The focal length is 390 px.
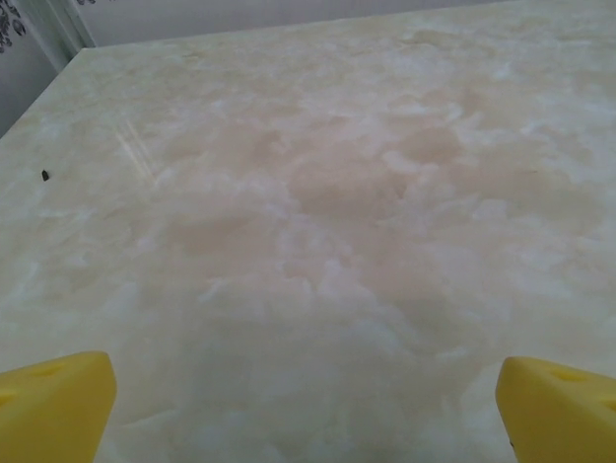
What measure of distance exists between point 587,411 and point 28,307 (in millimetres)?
250

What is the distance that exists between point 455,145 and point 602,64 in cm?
13.8

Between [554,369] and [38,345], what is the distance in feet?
0.73

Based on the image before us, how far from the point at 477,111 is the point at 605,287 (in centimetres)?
14.1

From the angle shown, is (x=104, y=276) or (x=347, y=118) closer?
(x=104, y=276)

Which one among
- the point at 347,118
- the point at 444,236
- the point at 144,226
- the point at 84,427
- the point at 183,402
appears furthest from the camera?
the point at 347,118

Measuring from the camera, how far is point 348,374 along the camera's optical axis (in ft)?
0.54

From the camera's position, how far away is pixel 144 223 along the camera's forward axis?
0.784 ft

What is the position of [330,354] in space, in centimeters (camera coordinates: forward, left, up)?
(17.1, -1.0, -5.4)

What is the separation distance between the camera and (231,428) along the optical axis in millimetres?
158

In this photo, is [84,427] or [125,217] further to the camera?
[125,217]

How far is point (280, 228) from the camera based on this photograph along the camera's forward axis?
22.1 cm

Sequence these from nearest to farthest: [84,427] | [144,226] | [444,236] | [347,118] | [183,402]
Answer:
1. [84,427]
2. [183,402]
3. [444,236]
4. [144,226]
5. [347,118]

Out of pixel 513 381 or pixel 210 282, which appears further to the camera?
pixel 210 282

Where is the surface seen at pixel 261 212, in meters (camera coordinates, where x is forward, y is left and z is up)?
(0.231, 0.027, 0.011)

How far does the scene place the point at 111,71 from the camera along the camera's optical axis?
380mm

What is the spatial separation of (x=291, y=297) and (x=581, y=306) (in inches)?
5.11

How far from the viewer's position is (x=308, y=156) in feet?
0.84

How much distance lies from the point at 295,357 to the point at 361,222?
0.271 ft

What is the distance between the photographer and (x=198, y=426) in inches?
6.28

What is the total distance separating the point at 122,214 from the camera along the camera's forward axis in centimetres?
24.7

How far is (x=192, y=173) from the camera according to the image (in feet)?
0.86

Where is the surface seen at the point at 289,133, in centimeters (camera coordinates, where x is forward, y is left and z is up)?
(27.6, 1.3, 6.9)
